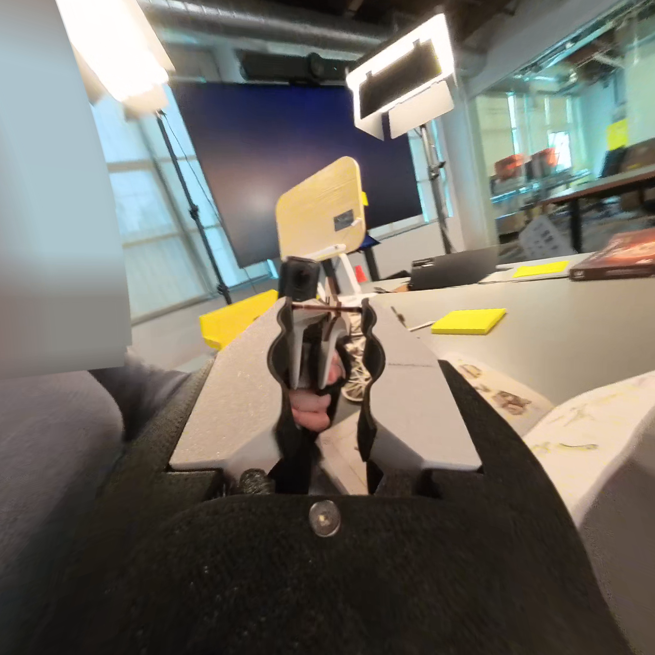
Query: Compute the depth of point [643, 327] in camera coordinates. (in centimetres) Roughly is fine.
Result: 27 centimetres from the camera.
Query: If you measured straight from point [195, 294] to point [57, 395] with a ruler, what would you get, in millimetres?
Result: Straight line: 2908 millimetres.
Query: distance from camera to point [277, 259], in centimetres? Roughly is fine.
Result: I'd say 323 centimetres.
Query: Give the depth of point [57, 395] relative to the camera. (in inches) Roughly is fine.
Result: 9 inches, roughly.
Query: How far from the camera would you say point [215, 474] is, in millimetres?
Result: Depth: 61 millimetres.
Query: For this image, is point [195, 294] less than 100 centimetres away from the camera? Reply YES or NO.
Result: NO
